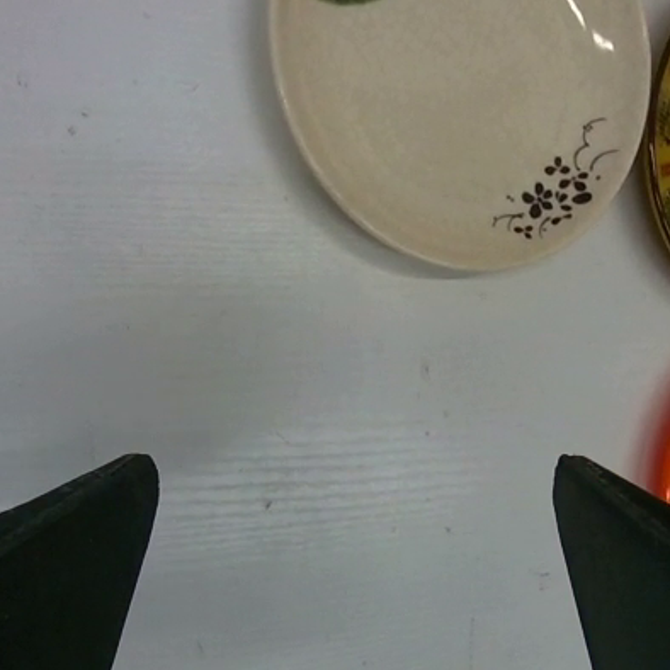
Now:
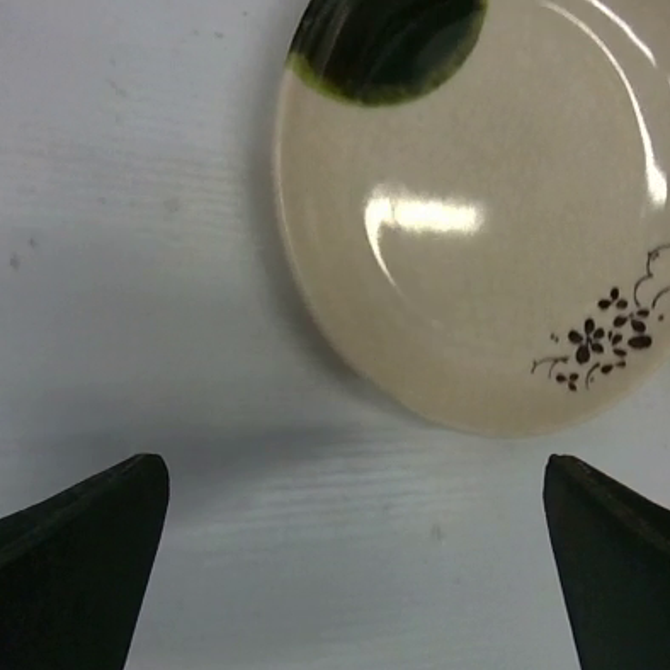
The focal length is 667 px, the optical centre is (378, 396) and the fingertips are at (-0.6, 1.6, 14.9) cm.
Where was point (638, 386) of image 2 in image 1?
[583, 232]
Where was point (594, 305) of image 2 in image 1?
[541, 171]
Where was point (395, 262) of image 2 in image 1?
[375, 134]
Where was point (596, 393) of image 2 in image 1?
[548, 239]
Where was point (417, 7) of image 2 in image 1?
out of view
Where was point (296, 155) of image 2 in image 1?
[288, 36]
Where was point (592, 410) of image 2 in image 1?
[546, 250]
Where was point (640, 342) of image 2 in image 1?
[582, 198]
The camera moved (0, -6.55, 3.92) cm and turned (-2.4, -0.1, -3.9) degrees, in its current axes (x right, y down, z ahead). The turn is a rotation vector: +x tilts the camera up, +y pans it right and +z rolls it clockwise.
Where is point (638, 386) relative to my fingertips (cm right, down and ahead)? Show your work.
In image 1: (583, 232)
Lens distortion: small
Corrected for the turn = (583, 232) rotated by (2.4, 0.1, 3.9) degrees = (598, 217)
Disparity in y = 217 − 386 = -169 px
Pixels from centre = 217 − 396 = -179 px
Depth = (focal length × move down − pixels from centre × move ahead) ÷ disparity = (667 × (-6.55) − (-179) × 3.92) ÷ (-169) = (-4368.85 − (-701.68)) ÷ (-169) = -3667.17 ÷ (-169) = 21.7 cm
Right of the camera = (x − centre x) × depth ÷ focal length = (638 − 378) × 21.7 ÷ 667 = 8.5 cm
Down from the camera = (y − centre y) × depth ÷ focal length = (386 − 396) × 21.7 ÷ 667 = -0.3 cm
From the fingertips = (right, down, depth) − fingertips = (8.5, -0.3, 21.7) − (-0.6, 1.6, 14.9) = (9.1, -1.9, 6.8) cm
Between the fingers? no
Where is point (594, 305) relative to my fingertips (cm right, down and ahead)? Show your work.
In image 1: (541, 171)
Lens distortion: small
Corrected for the turn = (541, 171) rotated by (2.4, 0.1, 3.9) degrees = (561, 151)
Disparity in y = 151 − 305 = -154 px
Pixels from centre = 151 − 396 = -245 px
Depth = (focal length × move down − pixels from centre × move ahead) ÷ disparity = (667 × (-6.55) − (-245) × 3.92) ÷ (-154) = (-4368.85 − (-960.4)) ÷ (-154) = -3408.45 ÷ (-154) = 22.1 cm
Right of the camera = (x − centre x) × depth ÷ focal length = (594 − 378) × 22.1 ÷ 667 = 7.2 cm
Down from the camera = (y − centre y) × depth ÷ focal length = (305 − 396) × 22.1 ÷ 667 = -3.0 cm
From the fingertips = (right, down, depth) − fingertips = (7.2, -3.0, 22.1) − (-0.6, 1.6, 14.9) = (7.8, -4.6, 7.2) cm
Between the fingers? no
